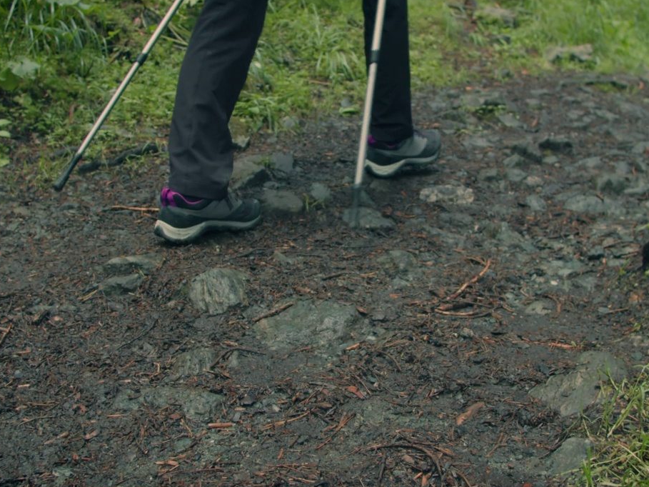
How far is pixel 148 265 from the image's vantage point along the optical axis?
9.61 ft

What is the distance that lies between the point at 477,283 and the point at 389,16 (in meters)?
1.32

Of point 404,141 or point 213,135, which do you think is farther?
point 404,141

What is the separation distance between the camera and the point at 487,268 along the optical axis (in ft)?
10.2

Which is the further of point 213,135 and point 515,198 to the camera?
point 515,198

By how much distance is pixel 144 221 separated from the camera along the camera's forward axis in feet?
10.9

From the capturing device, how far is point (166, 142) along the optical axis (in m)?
3.99

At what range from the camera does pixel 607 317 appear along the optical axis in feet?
9.25

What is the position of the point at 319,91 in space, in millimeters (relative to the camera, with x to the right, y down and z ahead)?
(-33, -1036, 4768)

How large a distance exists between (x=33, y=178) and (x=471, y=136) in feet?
8.64

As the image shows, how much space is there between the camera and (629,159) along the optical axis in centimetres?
437

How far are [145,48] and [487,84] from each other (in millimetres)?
3072

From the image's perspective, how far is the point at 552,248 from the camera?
3.34 meters

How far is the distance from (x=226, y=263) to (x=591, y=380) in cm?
150

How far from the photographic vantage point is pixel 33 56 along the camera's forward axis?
4.22m

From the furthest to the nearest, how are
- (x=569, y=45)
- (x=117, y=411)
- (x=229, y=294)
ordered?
(x=569, y=45) → (x=229, y=294) → (x=117, y=411)

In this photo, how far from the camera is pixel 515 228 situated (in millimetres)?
3487

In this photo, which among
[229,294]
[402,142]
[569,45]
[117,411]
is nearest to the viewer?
[117,411]

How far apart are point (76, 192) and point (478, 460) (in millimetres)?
2446

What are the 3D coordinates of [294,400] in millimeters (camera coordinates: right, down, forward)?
(-97, 509, 2269)

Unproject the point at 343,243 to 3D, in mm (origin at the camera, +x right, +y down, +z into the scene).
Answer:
(85, 2, 3188)

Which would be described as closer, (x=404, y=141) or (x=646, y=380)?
(x=646, y=380)

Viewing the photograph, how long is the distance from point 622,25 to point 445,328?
5.65 m
